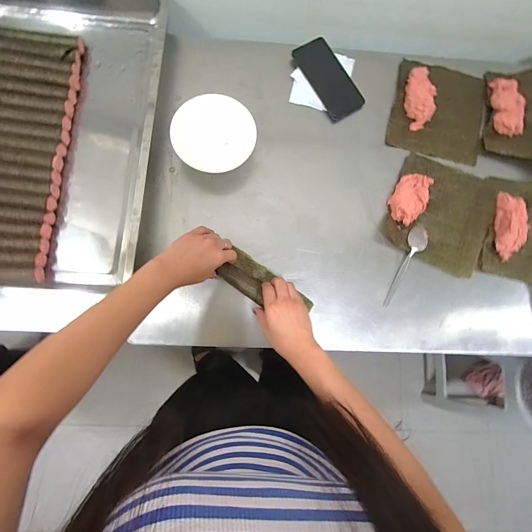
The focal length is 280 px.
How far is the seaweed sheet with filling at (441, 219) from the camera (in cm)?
53.3
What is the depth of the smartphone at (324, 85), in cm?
56.7
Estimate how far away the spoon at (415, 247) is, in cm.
52.1
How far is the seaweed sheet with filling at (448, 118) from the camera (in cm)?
57.0
